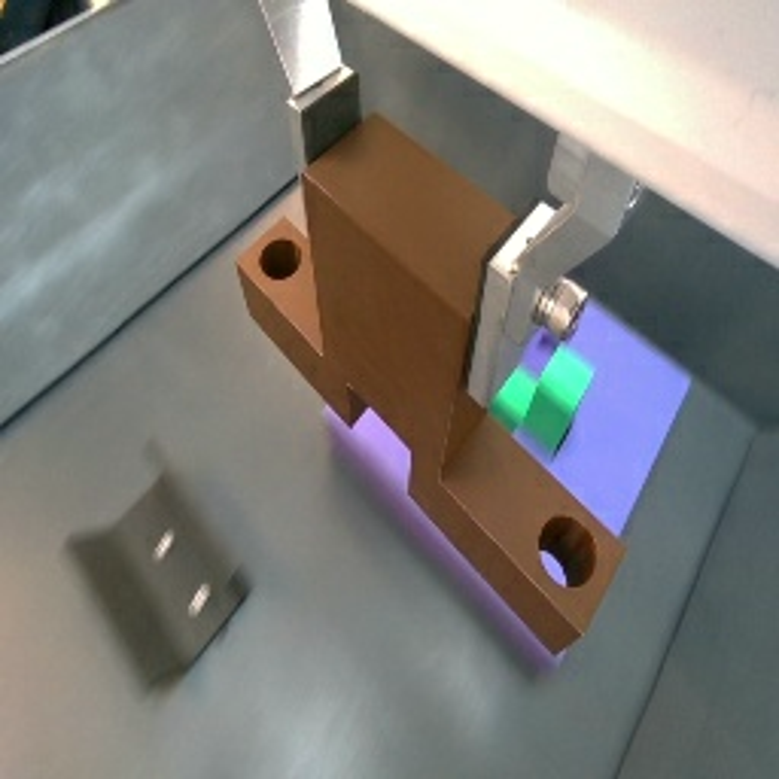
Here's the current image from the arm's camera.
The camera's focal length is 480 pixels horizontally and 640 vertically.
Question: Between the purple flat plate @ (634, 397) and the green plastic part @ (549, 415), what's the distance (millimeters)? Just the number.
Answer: 103

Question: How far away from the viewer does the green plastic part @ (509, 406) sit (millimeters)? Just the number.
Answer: 396

